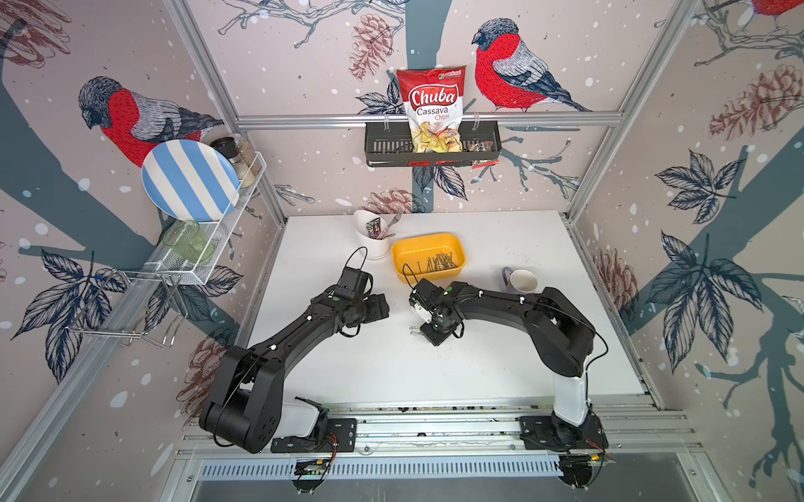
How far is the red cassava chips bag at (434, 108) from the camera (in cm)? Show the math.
Endpoints: (405, 108), (462, 108)
Physical size ≈ 15.9 cm
Size in pixels = 462 - 405 = 57 px
Focal length ≈ 300 px
Distance = focal length * physical size / size in pixels = 300 * 15.9 / 57 = 83.7 cm
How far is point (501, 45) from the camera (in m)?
0.828
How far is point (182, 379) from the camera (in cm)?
76.0
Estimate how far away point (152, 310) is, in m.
0.681
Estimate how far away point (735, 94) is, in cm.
63.2
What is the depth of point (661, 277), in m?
0.838
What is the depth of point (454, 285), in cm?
70.6
